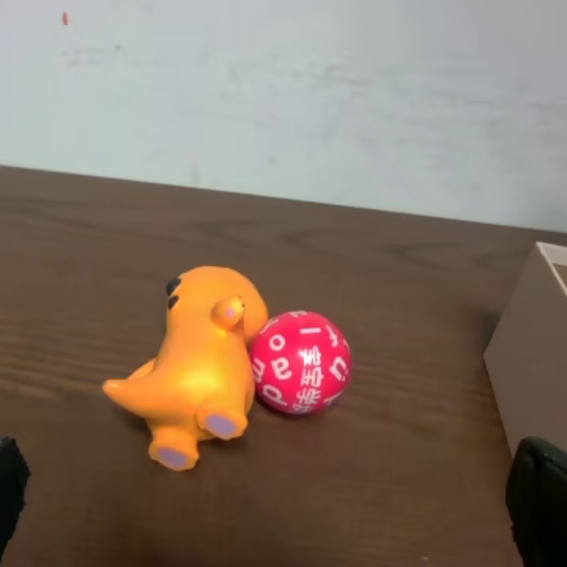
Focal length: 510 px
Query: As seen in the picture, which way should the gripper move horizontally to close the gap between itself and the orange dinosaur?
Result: Left.
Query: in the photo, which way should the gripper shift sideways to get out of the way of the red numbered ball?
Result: Left.
